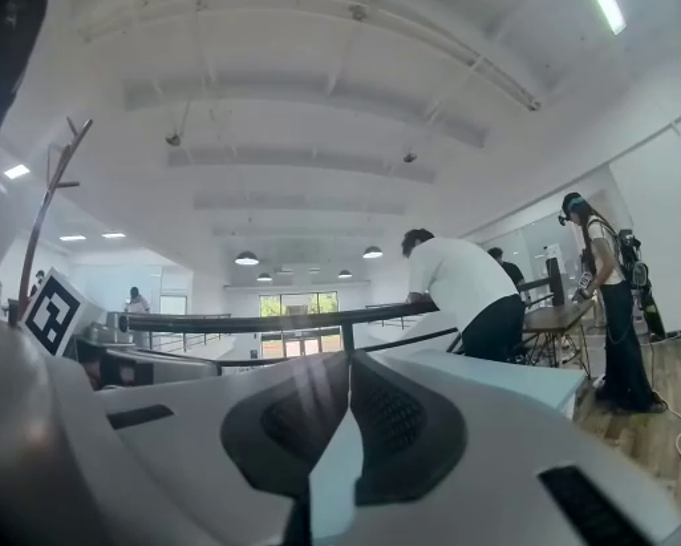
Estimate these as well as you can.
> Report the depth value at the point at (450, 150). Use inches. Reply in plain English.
Along the camera's viewing axis, the point at (450, 150) is 118.5 in out.
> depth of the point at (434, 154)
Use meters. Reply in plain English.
The point at (434, 154) sits 3.158 m from the camera.
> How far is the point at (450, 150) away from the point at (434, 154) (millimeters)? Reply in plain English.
Measured in 3D, the distance from the point at (450, 150) to the point at (434, 154) is 312 mm.
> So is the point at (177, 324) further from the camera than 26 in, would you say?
Yes.
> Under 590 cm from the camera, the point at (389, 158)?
Yes.
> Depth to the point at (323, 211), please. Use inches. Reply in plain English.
Relative to the camera, the point at (323, 211) sits at a depth of 186.2 in.
